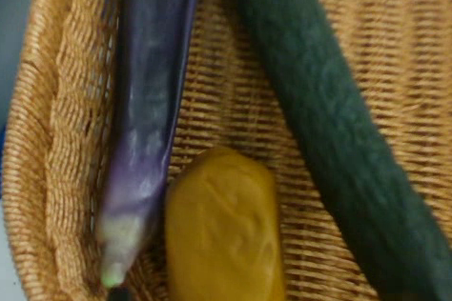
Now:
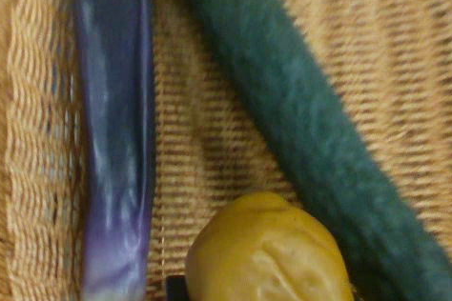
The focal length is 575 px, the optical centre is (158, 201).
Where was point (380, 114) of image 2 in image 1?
[399, 86]
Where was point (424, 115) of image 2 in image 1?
[438, 93]
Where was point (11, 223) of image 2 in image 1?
[53, 118]
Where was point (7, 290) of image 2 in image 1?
[42, 176]
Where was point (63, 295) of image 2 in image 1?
[85, 200]
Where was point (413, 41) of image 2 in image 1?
[435, 28]
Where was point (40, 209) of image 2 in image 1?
[77, 116]
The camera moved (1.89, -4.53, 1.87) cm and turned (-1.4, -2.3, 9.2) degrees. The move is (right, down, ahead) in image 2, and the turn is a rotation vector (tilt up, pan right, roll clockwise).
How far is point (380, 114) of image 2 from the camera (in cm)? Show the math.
In image 1: (399, 86)
Lens distortion: small
With the camera's turn undone = (399, 86) rotated by (1.4, 2.3, -9.2) degrees = (405, 29)
Parallax in y = 29 - 114 = -85 px
Pixels from centre = 29 - 201 = -172 px
Depth = (focal length * move down - pixels from centre * move ahead) / parallax = (575 * (-4.53) - (-172) * 1.87) / (-85) = (-2604.75 - (-321.64)) / (-85) = -2283.11 / (-85) = 26.9 cm
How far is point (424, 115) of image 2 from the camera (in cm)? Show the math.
In image 1: (438, 93)
Lens distortion: small
With the camera's turn undone = (438, 93) rotated by (1.4, 2.3, -9.2) degrees = (446, 30)
Parallax in y = 30 - 115 = -85 px
Pixels from centre = 30 - 201 = -171 px
Depth = (focal length * move down - pixels from centre * move ahead) / parallax = (575 * (-4.53) - (-171) * 1.87) / (-85) = (-2604.75 - (-319.77)) / (-85) = -2284.98 / (-85) = 26.9 cm
